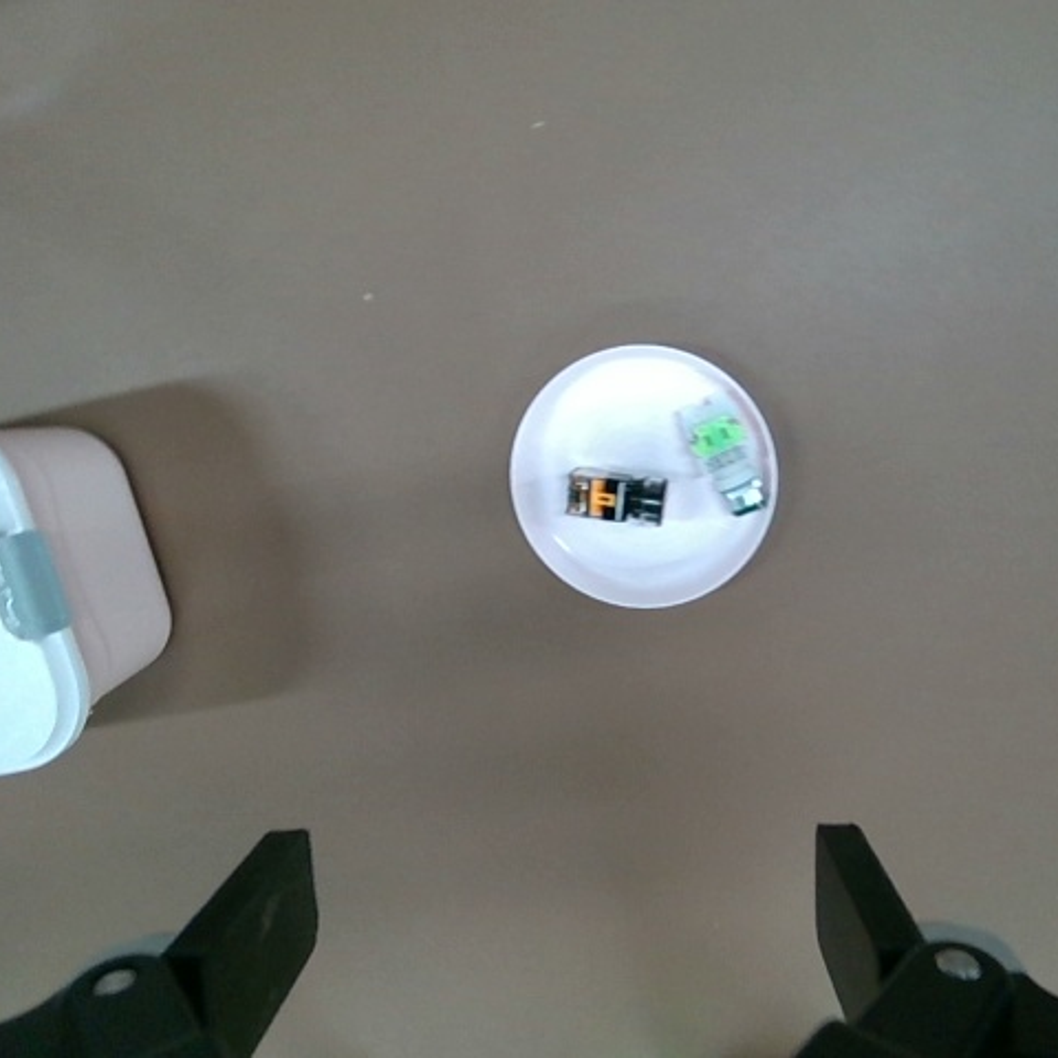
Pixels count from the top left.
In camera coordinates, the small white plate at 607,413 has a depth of 59.6 cm.
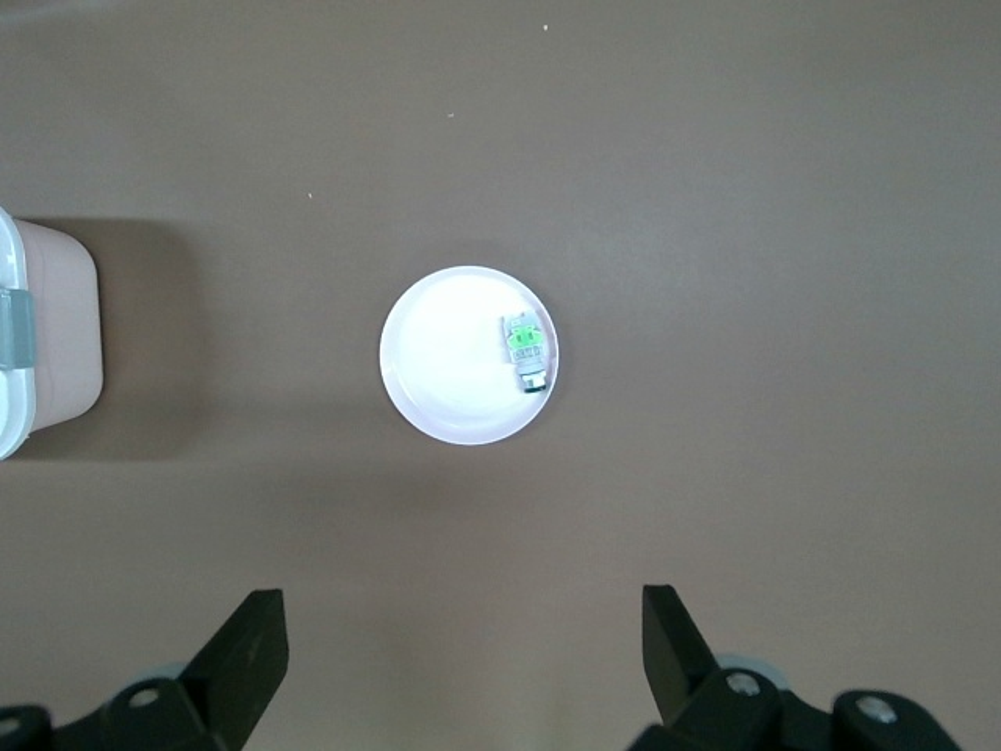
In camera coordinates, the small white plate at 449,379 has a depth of 63.7 cm.
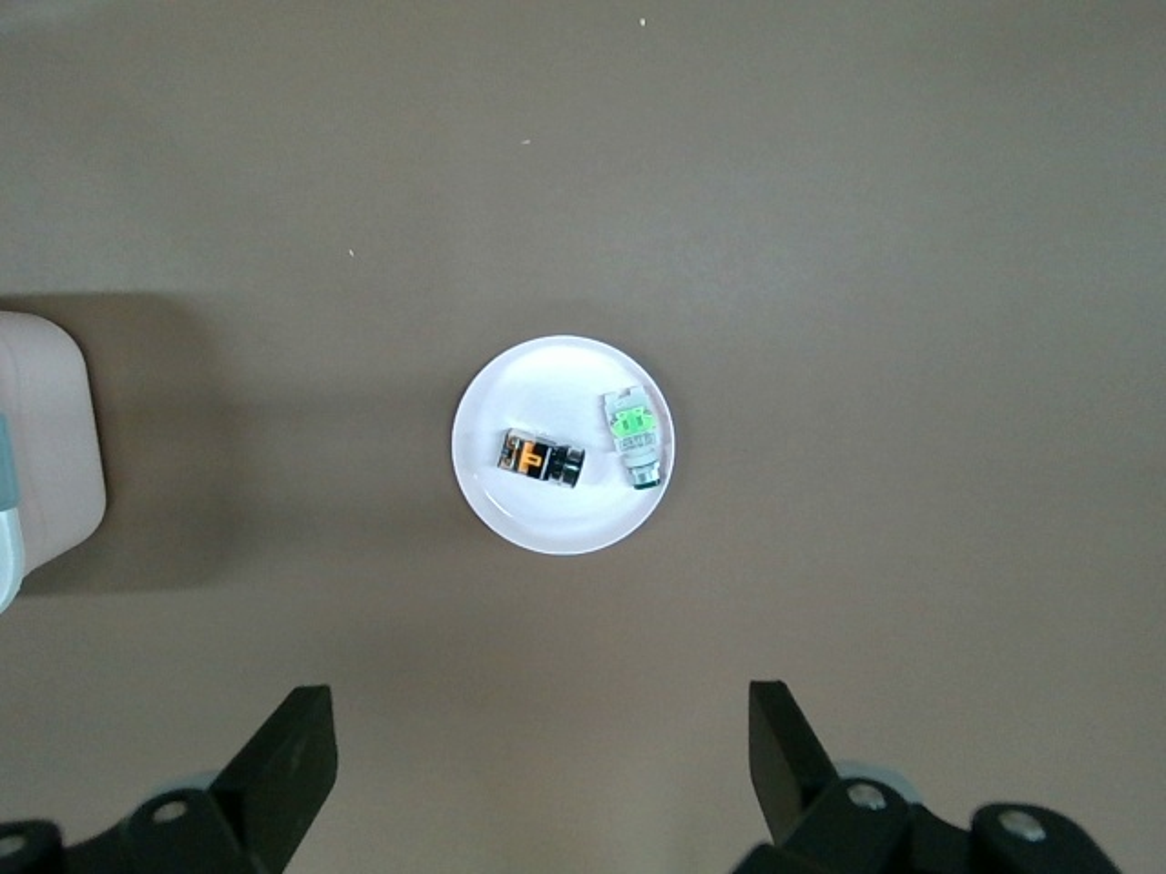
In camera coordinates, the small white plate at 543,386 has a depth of 58.7 cm.
